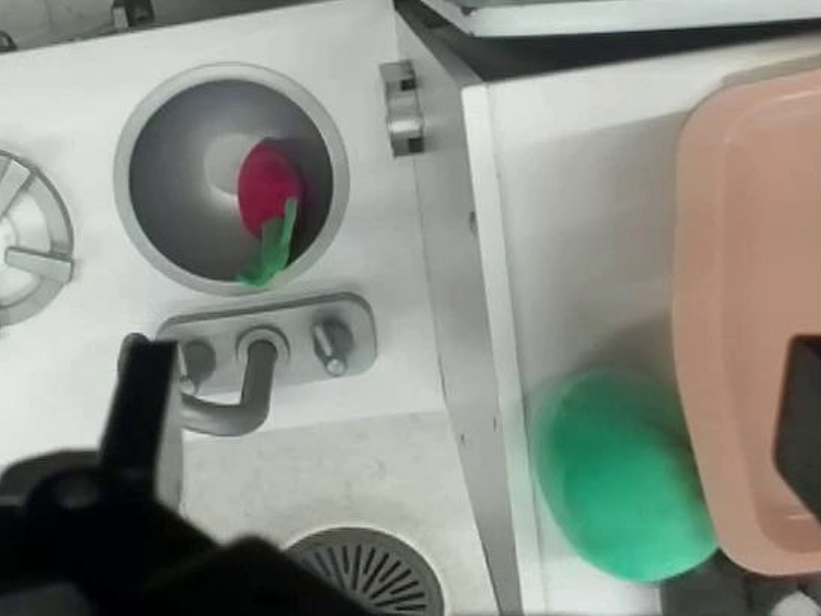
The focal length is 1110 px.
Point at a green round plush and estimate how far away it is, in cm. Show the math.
Location: (607, 441)
Edges: (590, 373), (646, 582)
Span in the image = sqrt((646 - 590)^2 + (582 - 373)^2) = 216 px
Physical span ≈ 6.9 cm
Distance = focal length * physical span / span in the image = 1110 * 6.9 / 216 = 35.5 cm
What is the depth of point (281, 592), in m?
0.091
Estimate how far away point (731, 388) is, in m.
0.316
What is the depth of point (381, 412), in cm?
81.1
